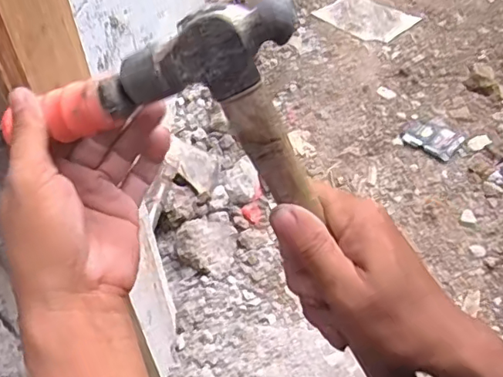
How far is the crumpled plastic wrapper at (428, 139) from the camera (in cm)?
112.1
